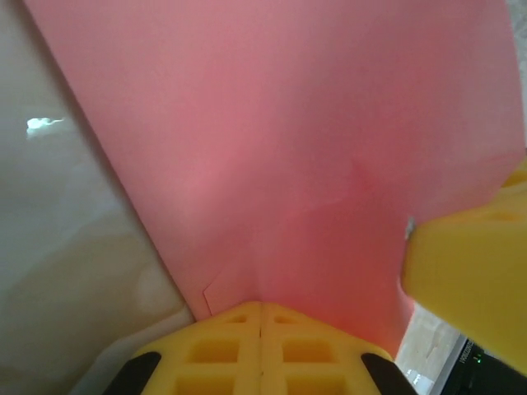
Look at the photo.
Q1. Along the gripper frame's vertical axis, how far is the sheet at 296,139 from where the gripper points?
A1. Up 0.050 m

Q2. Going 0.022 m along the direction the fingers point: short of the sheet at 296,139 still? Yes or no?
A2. No

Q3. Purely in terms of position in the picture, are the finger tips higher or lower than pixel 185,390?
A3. Higher

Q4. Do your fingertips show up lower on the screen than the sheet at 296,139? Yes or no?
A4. Yes

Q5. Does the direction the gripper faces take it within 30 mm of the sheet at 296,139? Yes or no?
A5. No

